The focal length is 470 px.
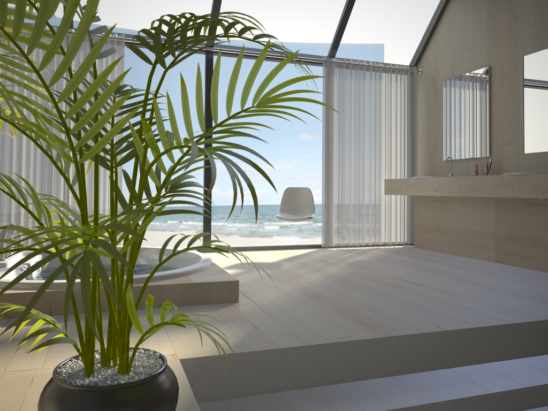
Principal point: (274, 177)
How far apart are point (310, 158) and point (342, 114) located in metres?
10.3

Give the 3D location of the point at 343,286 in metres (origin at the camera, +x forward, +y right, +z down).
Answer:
(3.18, 0.46, 0.73)

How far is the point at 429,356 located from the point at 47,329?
172 centimetres

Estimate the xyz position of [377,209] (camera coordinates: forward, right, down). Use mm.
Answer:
(5389, 1172, 369)

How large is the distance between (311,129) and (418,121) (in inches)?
396

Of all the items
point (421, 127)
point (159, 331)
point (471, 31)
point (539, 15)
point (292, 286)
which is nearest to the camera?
point (159, 331)

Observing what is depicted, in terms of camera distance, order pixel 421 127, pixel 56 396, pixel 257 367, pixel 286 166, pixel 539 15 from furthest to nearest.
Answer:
pixel 286 166, pixel 421 127, pixel 539 15, pixel 257 367, pixel 56 396

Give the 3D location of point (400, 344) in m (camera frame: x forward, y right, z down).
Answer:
(2.09, 0.56, 0.74)

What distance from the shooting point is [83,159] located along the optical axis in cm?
98

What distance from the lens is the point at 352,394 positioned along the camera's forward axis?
1.88 metres

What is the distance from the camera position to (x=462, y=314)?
247 cm

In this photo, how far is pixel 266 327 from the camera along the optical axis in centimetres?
219

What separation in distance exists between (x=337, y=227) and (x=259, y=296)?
2.48 m

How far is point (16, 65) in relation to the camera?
87cm

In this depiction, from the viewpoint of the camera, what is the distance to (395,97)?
547 cm

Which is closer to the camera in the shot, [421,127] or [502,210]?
[502,210]

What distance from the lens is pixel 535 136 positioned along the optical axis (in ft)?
13.3

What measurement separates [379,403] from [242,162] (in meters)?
13.7

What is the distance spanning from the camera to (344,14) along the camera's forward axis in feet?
16.3

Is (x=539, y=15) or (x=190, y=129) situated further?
(x=539, y=15)

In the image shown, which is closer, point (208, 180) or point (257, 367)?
point (257, 367)

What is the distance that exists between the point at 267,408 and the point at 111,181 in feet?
3.65

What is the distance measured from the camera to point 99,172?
4.39 meters
